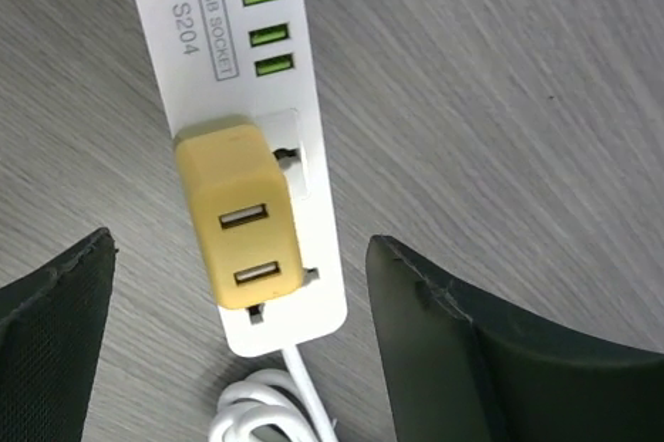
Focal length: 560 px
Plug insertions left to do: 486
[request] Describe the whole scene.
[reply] A white power strip lies on a grey surface with a wood-like grain, with a yellow adapter sitting on its sockets. Its white cable is coiled at the bottom of the view, and two dark gripper fingers reach in from the lower left and right.
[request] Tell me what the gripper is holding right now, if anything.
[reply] The gripper isn't holding anything.
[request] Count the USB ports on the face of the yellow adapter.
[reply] There are two USB ports on it.
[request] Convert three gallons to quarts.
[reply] Three gallons is 12 quarts.
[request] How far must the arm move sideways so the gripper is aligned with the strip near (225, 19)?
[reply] Roughly 0.005 m left for the strip near (225, 19).
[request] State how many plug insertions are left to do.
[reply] There are 486 plug insertions left to do.
